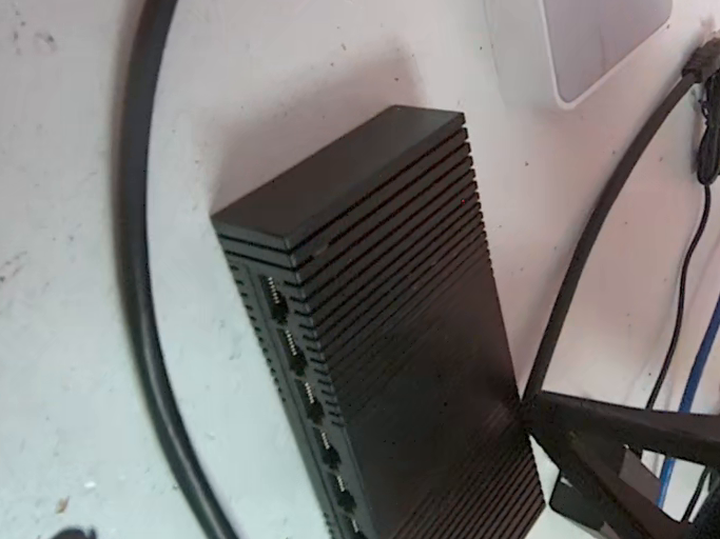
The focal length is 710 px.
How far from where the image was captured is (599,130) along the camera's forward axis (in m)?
0.294

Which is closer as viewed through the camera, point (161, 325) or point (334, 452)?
point (161, 325)

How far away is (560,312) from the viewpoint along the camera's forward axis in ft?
0.921

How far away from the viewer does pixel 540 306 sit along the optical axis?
0.921 feet

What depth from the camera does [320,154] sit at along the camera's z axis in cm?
18.6

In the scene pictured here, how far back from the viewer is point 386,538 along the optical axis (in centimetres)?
19.8

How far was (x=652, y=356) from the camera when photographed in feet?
1.201

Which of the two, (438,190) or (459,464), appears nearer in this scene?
(438,190)

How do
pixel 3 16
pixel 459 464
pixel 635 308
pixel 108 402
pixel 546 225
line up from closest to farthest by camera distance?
1. pixel 3 16
2. pixel 108 402
3. pixel 459 464
4. pixel 546 225
5. pixel 635 308

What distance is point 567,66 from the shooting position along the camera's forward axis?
22.8 cm

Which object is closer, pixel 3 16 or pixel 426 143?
pixel 3 16

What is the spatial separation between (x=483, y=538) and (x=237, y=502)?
0.273 ft

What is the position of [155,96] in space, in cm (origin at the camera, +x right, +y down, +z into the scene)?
(-4.4, -3.6, 15.8)

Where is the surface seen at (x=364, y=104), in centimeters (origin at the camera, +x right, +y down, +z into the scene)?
(0.2, -4.5, 19.9)

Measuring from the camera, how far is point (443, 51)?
217mm

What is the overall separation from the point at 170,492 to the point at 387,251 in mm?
73

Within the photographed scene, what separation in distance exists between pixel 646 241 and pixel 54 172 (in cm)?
28.4

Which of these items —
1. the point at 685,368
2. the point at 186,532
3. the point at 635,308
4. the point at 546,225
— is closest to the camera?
the point at 186,532

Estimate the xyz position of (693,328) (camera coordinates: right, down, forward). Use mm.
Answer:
(197, 32, 404)

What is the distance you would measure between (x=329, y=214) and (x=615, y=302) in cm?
21.2

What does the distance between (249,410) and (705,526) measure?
141 mm

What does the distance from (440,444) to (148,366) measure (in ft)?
0.281

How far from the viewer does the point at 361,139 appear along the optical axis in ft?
0.618
